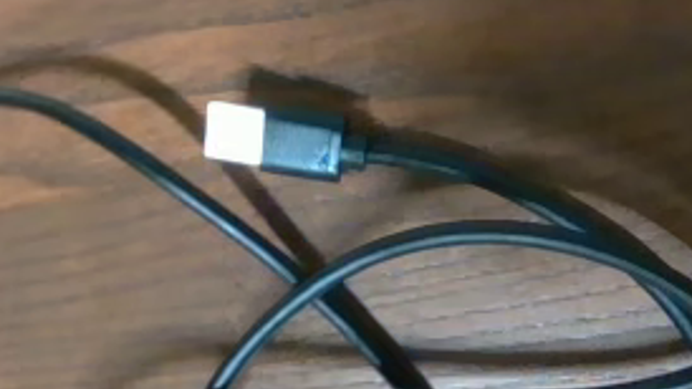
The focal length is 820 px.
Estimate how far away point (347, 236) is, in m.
0.178
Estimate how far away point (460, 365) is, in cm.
16.9
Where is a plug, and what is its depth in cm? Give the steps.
Location: (296, 142)
Edges: (204, 132), (362, 151)
Size in the image = √((362 − 204)² + (151 − 132)²) = 159 px
True size ≈ 3.5 cm
Distance = focal length × true size / size in the image = 820 × 3.5 / 159 = 18.1 cm
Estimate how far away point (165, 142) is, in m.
0.195
